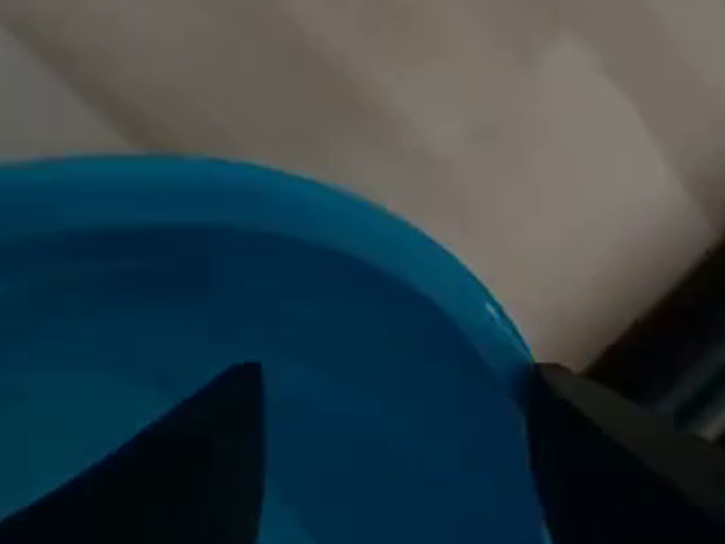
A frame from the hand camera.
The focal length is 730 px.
Pixel (643, 184) — depth? Report lengths in inches. Tell me briefly. -> It's roughly 5.8 inches from the lens.
Depth estimate for pixel (363, 516), please. Report lengths in inches. Tell me briefly. -> The camera is 5.1 inches from pixel (363, 516).
What's the camera's distance to pixel (683, 453)? Report lengths in inches. Tell me briefly. -> It's 3.0 inches away.
Find the real distance, not the image one, between pixel (683, 453) and pixel (506, 54). Report lengths in inches. Tell me briefly. -> About 2.9 inches.
Depth reading at pixel (27, 41)? Report lengths in inches. Tell me briefly. -> Close to 4.0 inches.
Is pixel (520, 25) at less than 3 inches from the camera? Write 1 for yes and 0 for no. -> 0
